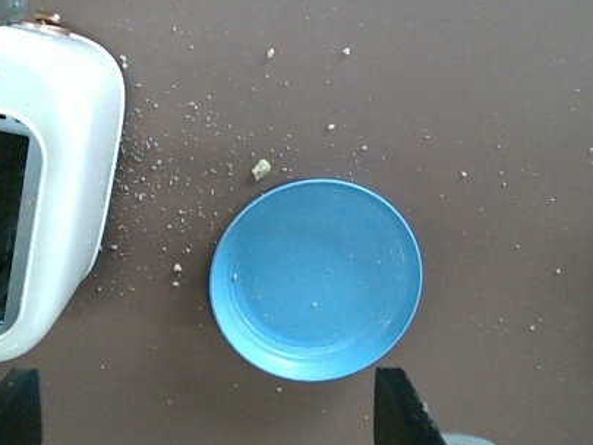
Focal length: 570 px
What planar move lines the claw up with the toaster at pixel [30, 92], no forward motion?
(1) left: 12 centimetres and up: 9 centimetres (2) right: 12 centimetres and down: 9 centimetres (3) left: 12 centimetres and down: 9 centimetres (4) right: 12 centimetres and up: 9 centimetres
1

left or right to line up w/ the blue plate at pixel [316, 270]?
(1) left (2) right
2

Camera-to-toaster range?
(1) 34 centimetres (2) 20 centimetres (3) 56 centimetres (4) 12 centimetres
1

How much more must the gripper move forward for its fingers to be level with the blue plate?
(1) 263 centimetres (2) 71 centimetres (3) 37 centimetres (4) 137 centimetres
3

